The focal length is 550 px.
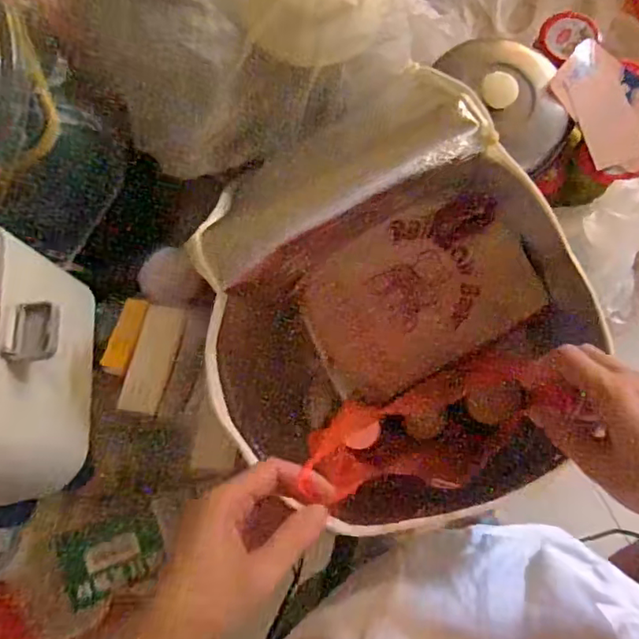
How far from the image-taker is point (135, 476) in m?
0.554

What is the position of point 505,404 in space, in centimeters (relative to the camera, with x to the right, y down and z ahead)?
(18.7, 8.4, 52.2)

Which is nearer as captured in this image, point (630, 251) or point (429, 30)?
point (630, 251)

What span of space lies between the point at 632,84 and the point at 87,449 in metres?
0.653

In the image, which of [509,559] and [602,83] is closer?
[509,559]

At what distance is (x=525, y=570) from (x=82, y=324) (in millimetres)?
444

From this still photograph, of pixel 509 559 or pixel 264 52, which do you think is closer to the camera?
pixel 509 559

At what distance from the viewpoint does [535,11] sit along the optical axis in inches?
26.12

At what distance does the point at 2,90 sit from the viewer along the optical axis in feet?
1.649

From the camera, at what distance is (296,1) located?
1.624 feet

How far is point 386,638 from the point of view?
368mm

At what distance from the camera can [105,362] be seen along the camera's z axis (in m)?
0.557

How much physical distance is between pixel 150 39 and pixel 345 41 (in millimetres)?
174

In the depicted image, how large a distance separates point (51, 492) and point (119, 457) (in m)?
0.057

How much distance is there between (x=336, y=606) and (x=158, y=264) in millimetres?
354

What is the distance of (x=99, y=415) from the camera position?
0.549 metres

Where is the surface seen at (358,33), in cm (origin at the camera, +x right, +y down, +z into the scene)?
(3.9, -25.8, 48.6)

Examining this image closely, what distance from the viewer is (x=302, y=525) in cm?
34.7

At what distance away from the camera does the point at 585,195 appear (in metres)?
0.538

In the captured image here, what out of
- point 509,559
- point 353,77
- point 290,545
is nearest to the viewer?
point 290,545

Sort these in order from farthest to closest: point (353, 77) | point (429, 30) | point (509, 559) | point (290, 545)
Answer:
1. point (429, 30)
2. point (353, 77)
3. point (509, 559)
4. point (290, 545)

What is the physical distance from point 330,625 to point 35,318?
1.044 ft

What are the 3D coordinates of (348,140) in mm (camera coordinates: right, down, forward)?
(32, -171, 522)
